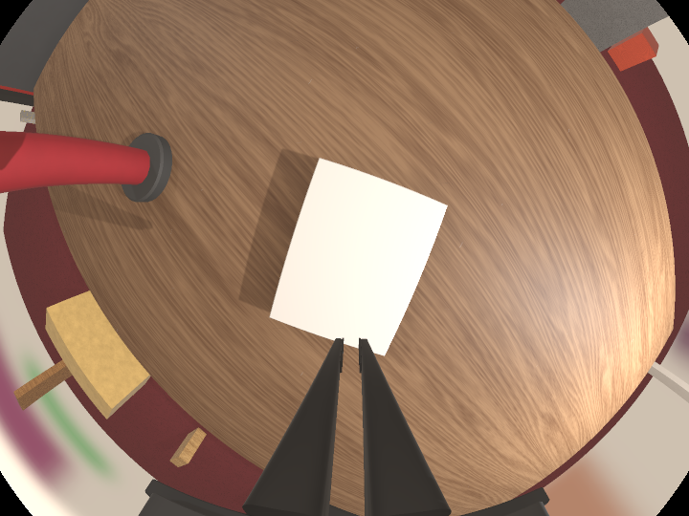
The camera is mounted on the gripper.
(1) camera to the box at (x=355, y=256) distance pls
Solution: Approx. 23.1cm.
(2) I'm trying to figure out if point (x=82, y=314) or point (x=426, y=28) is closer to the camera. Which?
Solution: Point (x=426, y=28).
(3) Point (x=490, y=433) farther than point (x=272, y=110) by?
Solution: Approx. 6.9cm.
